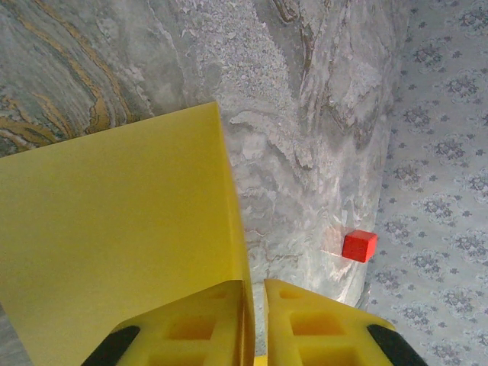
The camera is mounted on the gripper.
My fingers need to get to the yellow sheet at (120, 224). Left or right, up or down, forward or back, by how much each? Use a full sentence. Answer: In the tool frame, the yellow sheet is offset from the fingertips by 4.5 cm to the left, 1.5 cm up and 1.6 cm forward.
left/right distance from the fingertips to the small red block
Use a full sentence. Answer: The sideways correction needed to align the end effector with the small red block is 13.9 cm to the right.
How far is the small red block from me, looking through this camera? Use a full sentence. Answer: The small red block appears at a camera distance of 37.9 cm.
